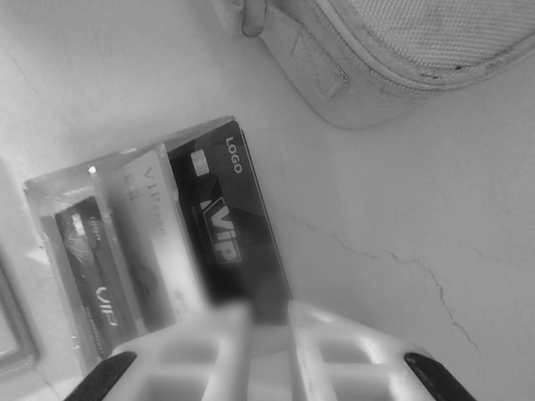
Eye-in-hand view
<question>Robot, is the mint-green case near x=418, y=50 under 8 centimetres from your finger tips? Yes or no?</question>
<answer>no</answer>
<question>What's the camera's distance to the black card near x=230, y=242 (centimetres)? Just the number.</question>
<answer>14.3</answer>
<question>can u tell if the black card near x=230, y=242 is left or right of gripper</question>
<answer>left</answer>
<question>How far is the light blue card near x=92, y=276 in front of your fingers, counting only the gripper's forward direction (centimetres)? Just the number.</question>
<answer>6.1</answer>
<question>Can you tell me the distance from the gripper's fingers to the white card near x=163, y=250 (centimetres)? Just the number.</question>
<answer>7.5</answer>
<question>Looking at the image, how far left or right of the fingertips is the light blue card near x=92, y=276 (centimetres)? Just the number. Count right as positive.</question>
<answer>-9.0</answer>
